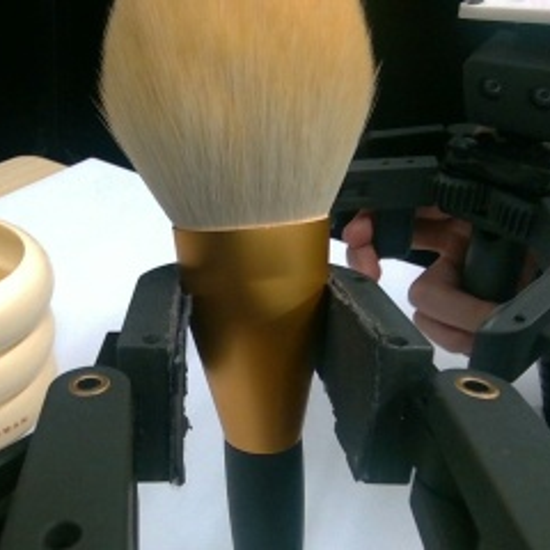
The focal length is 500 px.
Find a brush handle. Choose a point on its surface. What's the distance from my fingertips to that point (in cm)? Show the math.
Where the fingertips would meet: at (251, 308), depth ≈ 11.4 cm
Brush handle: at (264, 475), depth ≈ 9.7 cm
Ahead = object depth - fingertip depth = 9.7 - 11.4 = -1.7 cm
Right of the fingertips ≈ 0.1 cm
Down from the fingertips ≈ 3.2 cm
Distance = √(ahead² + right² + down²) = √((-1.7)² + 0.1² + 3.2²) = 3.6 cm
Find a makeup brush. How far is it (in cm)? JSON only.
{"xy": [237, 76], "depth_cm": 7.1}
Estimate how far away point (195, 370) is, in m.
0.334
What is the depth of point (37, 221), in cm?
46.4
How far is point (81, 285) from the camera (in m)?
0.393
